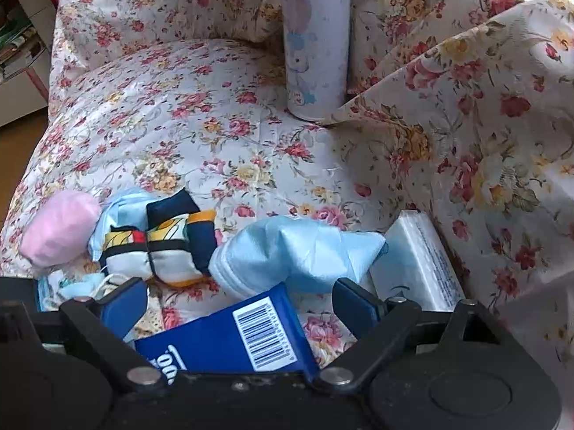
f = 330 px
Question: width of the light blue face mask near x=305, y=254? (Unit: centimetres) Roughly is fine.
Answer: 4 centimetres

